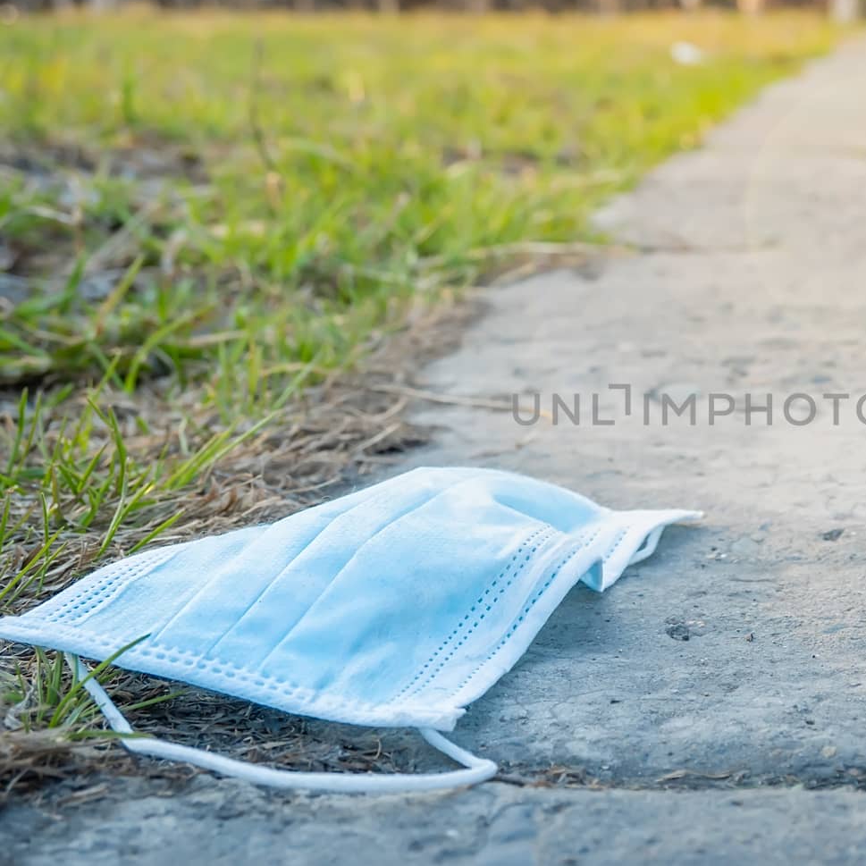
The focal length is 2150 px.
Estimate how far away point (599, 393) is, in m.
0.649
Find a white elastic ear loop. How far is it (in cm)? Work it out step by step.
Pixel: (292, 777)
Edge pixels: (99, 709), (490, 777)
Span in the image = sqrt((490 - 99)^2 + (777 - 709)^2) = 397 px
Actual span: about 8.5 cm
Distance from the camera = focal length * actual span / span in the image = 2150 * 8.5 / 397 = 46.0 cm
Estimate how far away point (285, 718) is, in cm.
48.5
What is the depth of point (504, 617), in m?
0.507
